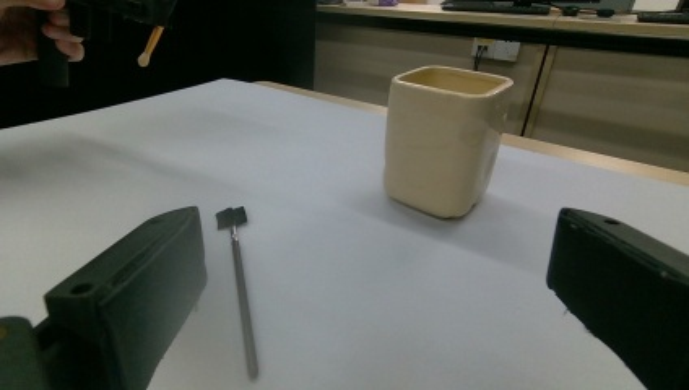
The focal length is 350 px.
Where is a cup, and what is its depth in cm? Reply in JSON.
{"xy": [446, 101], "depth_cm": 25.3}
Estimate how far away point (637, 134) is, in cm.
123.9
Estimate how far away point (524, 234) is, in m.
0.29
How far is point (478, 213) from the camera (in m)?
0.31
